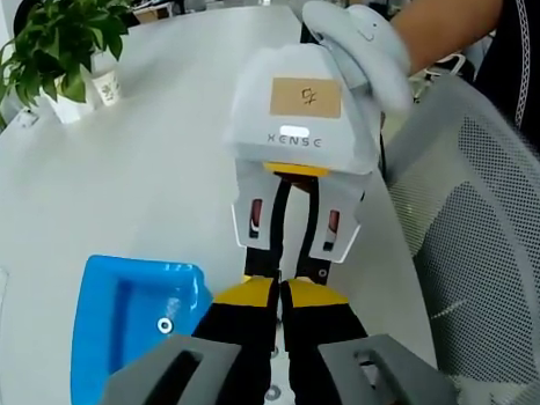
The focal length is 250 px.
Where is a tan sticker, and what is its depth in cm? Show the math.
Location: (294, 97)
Opposite edges: (272, 96), (340, 99)
Apparent size = √((340 - 272)² + (99 - 96)²) = 68 px
True size ≈ 2.5 cm
Distance from the camera = focal length × true size / apparent size = 250 × 2.5 / 68 = 9.2 cm
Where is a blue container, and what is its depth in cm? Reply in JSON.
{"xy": [128, 297], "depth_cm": 19.1}
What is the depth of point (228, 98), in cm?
44.7
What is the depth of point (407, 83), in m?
0.08
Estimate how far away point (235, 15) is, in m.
1.07
